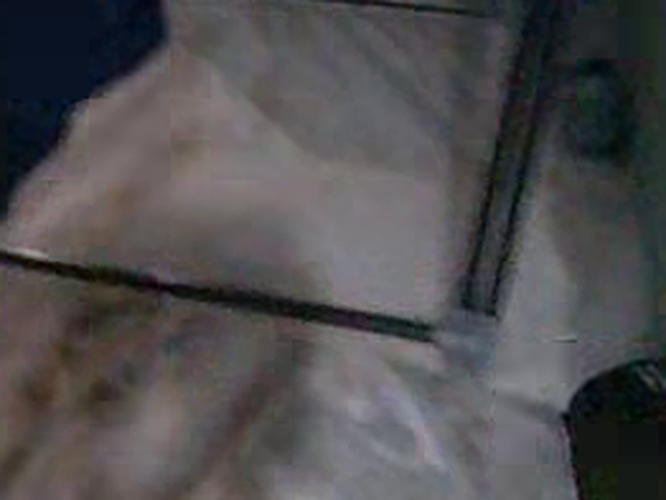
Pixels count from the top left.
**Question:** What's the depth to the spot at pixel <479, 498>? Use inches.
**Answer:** 35.5 inches

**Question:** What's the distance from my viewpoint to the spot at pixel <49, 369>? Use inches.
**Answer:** 39.0 inches

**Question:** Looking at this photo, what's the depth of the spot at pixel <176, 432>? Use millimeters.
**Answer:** 937 millimeters

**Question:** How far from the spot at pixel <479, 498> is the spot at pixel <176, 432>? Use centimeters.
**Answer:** 27.8 centimeters

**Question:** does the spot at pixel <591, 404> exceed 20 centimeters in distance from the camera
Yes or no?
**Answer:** no

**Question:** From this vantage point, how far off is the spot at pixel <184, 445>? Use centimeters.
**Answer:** 92.7 centimeters

